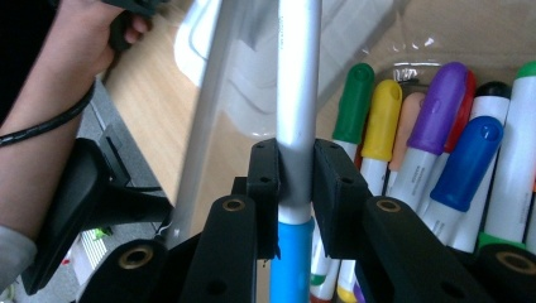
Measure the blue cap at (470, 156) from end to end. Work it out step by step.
True span ≈ 4.7 cm
Edge pixels: (447, 205), (490, 117)
Span in the image = √((490 - 447)² + (205 - 117)²) = 98 px
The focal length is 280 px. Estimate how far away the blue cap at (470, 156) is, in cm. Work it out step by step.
Depth = focal length × true span / span in the image = 280 × 4.7 / 98 = 13.4 cm
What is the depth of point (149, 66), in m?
0.313
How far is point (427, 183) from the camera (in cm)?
14.4
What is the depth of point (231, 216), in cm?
6.8
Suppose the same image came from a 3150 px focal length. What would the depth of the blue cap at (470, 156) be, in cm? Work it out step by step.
Depth = focal length × true span / span in the image = 3150 × 4.7 / 98 = 151.1 cm
